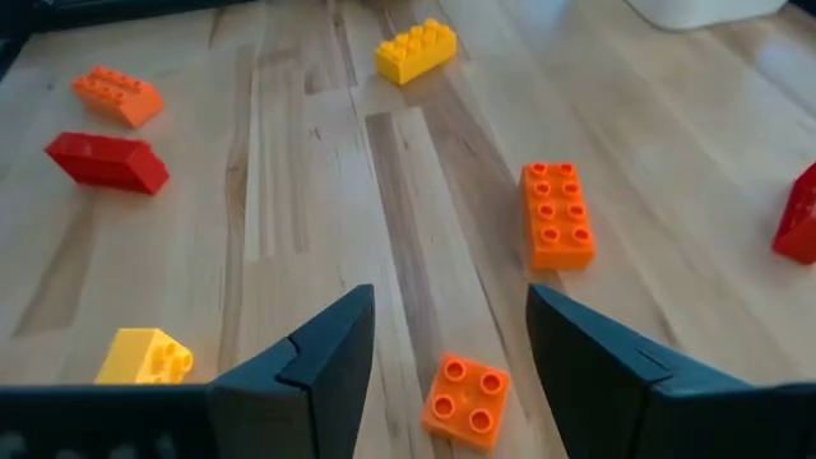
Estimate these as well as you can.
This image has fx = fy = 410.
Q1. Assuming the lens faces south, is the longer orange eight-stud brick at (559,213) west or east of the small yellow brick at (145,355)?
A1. west

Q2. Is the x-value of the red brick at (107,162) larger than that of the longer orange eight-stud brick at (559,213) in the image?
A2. no

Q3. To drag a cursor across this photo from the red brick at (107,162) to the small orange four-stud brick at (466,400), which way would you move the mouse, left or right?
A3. right

